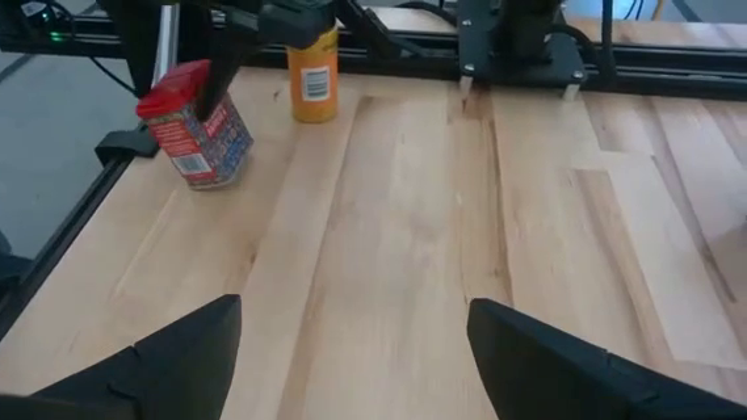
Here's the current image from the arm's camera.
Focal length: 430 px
### Approaching the red lid to sweep it apart from the yellow bottle at pixel (314,61): come at it from the left or right, in camera terms? Answer in JSON.
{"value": "right"}

### To centre the red lid by extending the frame, which side should I extend, right or left? Answer in JSON.
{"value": "left"}

